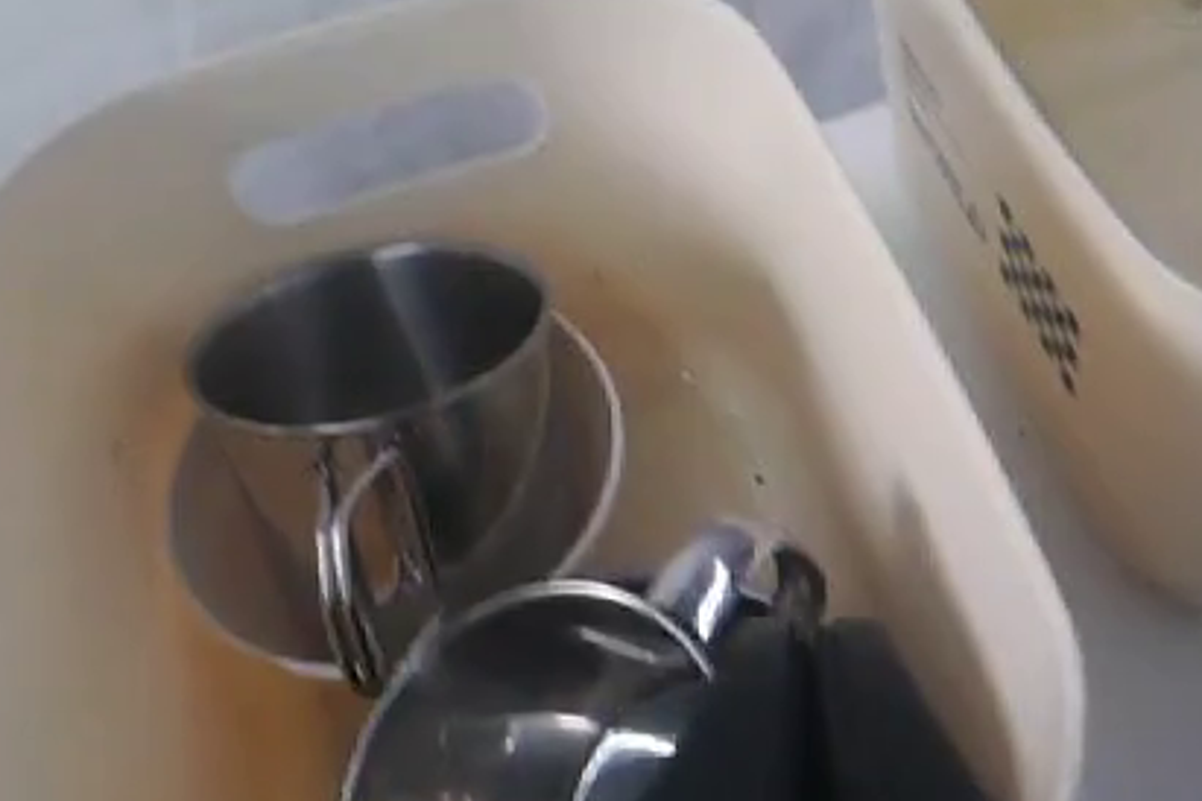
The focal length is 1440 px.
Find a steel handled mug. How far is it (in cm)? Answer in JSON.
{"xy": [369, 390], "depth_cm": 34.1}
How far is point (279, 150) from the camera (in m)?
0.375
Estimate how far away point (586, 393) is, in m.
0.363
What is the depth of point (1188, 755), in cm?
36.5
